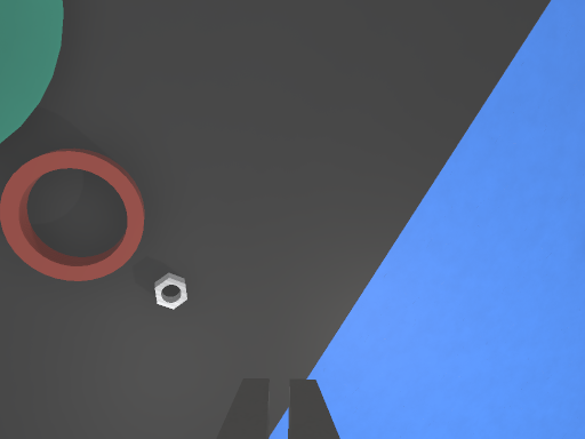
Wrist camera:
- pixel (145, 88) from gripper fingertips: 13.0 inches
- fingertip-to-pixel (72, 53) distance: 13.5 inches
- pixel (426, 32) alignment move from the gripper axis: right by 4.9 inches; up by 2.8 inches
- lateral correction for the nut: left
